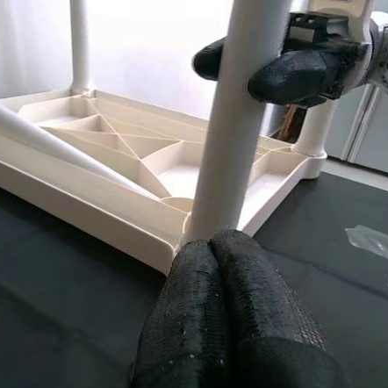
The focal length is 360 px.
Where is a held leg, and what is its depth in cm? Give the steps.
Position in the image: (233, 132)
Edge pixels: (211, 115), (259, 126)
Span in pixels = sqrt((259 - 211)^2 + (126 - 115)^2) = 49 px
True span: about 3.1 cm
Depth = focal length * true span / span in pixels = 360 * 3.1 / 49 = 22.8 cm
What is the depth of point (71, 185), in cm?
37.8
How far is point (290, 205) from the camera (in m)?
0.490
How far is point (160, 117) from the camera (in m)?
0.569
